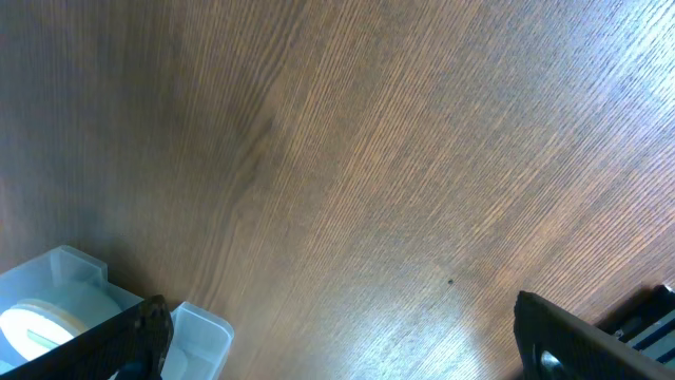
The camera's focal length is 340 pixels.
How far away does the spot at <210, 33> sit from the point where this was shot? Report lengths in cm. 25.8cm
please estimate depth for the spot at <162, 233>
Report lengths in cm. 36.1cm
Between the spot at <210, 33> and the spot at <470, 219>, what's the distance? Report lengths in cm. 24.6cm
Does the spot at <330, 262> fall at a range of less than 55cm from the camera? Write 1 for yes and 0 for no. 1
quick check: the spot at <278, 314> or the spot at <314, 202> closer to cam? the spot at <314, 202>
